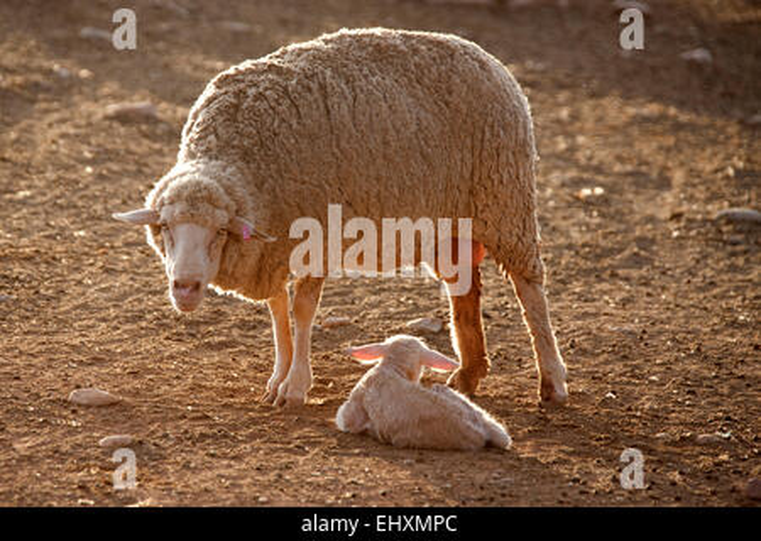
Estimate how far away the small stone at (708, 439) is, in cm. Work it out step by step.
Edges: (695, 439), (721, 438)
Real size ≈ 14.9 cm
Size in pixels = √((721 − 695)² + (439 − 438)²) = 26 px
Focal length ≈ 1180 px
Depth = focal length × real size ÷ size in pixels = 1180 × 14.9 ÷ 26 = 676.2 cm
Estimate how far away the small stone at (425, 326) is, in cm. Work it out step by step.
Edges: (404, 325), (443, 325)
Real size ≈ 29.7 cm
Size in pixels = 443 − 404 = 39 px
Depth = focal length × real size ÷ size in pixels = 1180 × 29.7 ÷ 39 = 898.6 cm
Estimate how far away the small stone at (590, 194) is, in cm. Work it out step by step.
Edges: (575, 195), (605, 191)
Real size ≈ 33.1 cm
Size in pixels = √((605 − 575)² + (195 − 191)²) = 30 px
Depth = focal length × real size ÷ size in pixels = 1180 × 33.1 ÷ 30 = 1301.9 cm
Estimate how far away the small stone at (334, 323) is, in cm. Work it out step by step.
Edges: (320, 324), (351, 319)
Real size ≈ 23.4 cm
Size in pixels = √((351 − 320)² + (324 − 319)²) = 31 px
Depth = focal length × real size ÷ size in pixels = 1180 × 23.4 ÷ 31 = 890.7 cm
